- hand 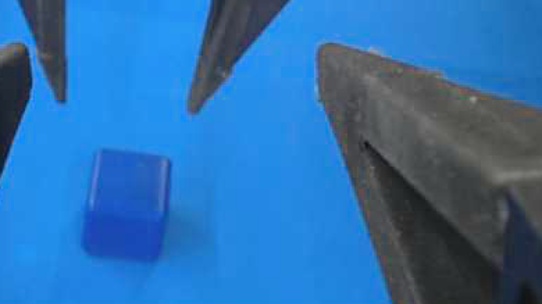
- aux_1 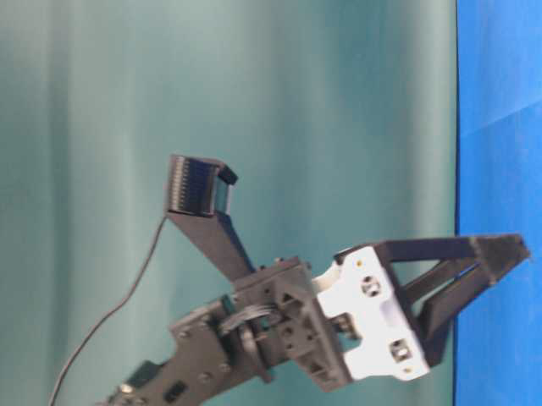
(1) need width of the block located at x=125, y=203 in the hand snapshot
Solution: Approx. 0.039 m.
